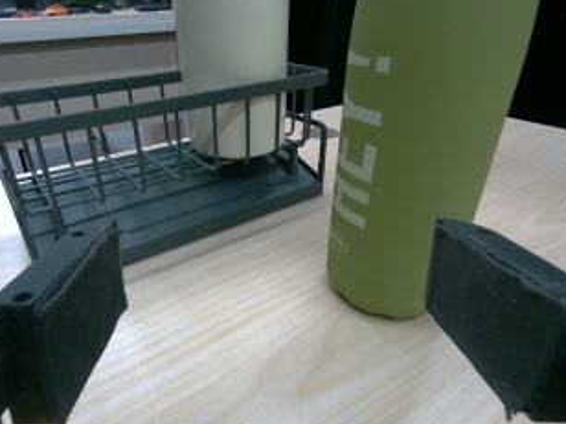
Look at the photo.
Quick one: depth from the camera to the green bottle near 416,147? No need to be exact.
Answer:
170 mm.
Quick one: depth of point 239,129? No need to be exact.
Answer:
286 mm.
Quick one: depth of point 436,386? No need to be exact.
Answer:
186 mm.
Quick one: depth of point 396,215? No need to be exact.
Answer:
188 mm.
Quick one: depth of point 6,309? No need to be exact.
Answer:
59 mm.
